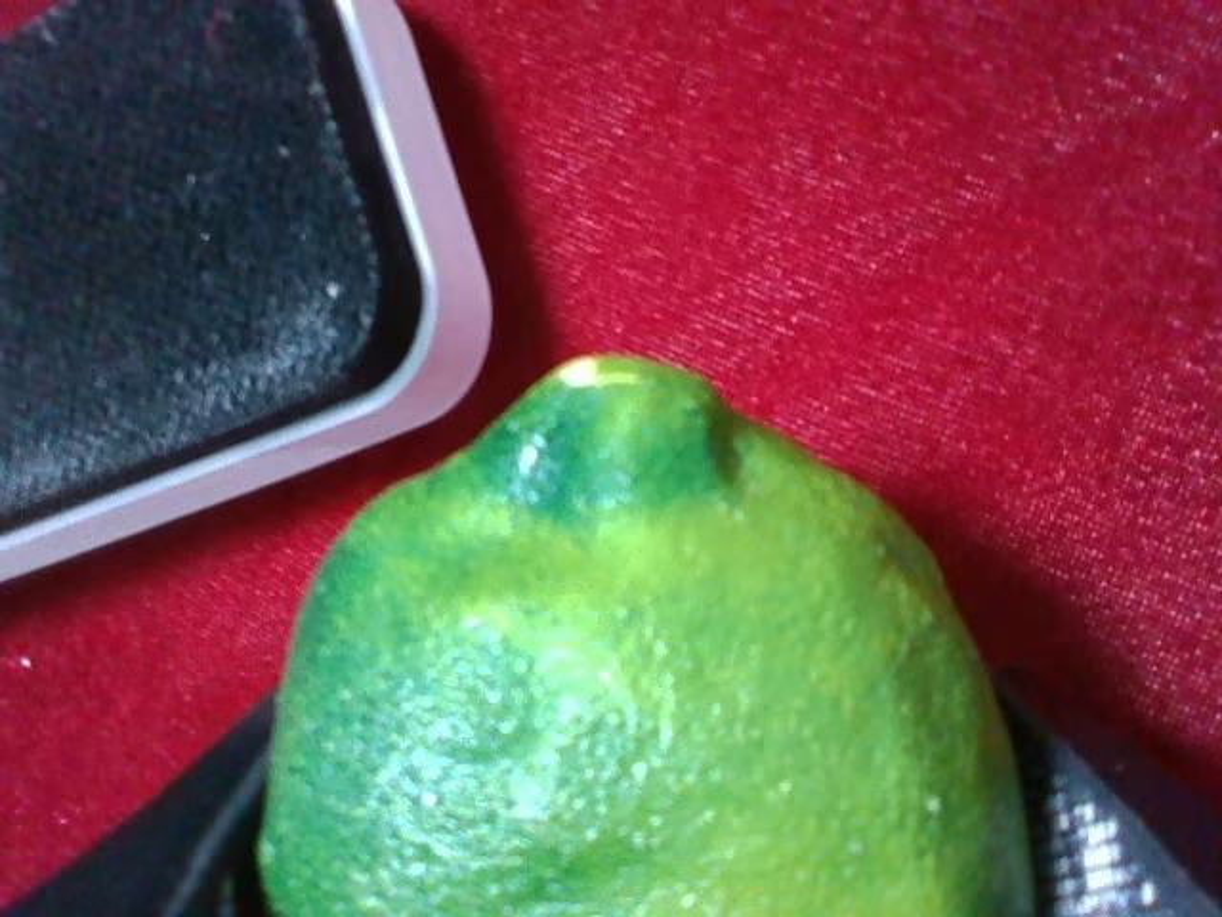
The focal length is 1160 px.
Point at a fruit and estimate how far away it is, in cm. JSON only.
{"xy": [631, 686], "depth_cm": 7.7}
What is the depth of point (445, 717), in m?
0.08
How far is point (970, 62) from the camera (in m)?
0.13
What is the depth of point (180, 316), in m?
0.13
